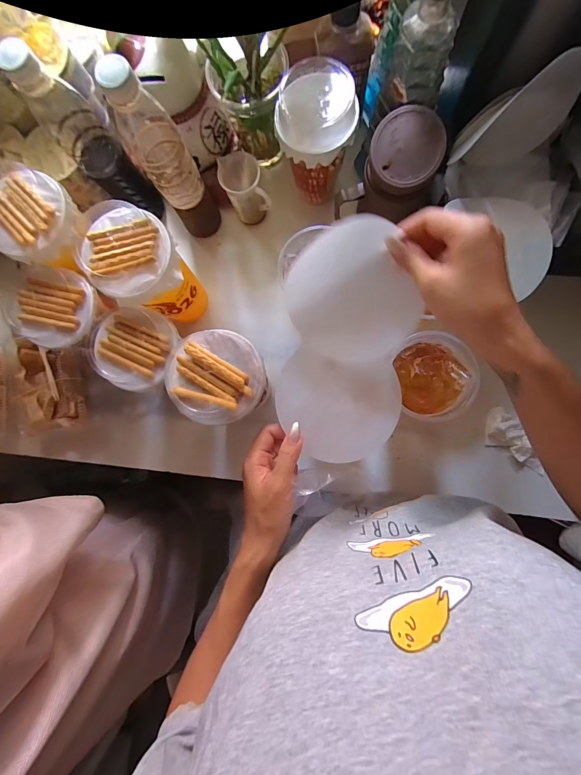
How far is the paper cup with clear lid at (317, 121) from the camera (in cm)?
40.6
